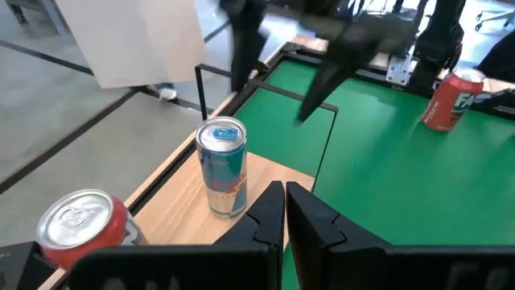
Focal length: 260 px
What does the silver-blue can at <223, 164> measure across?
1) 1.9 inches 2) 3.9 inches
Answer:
1
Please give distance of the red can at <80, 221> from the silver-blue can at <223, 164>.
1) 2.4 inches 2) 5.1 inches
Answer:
2
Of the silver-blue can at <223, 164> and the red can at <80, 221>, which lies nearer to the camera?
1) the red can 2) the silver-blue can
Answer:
1
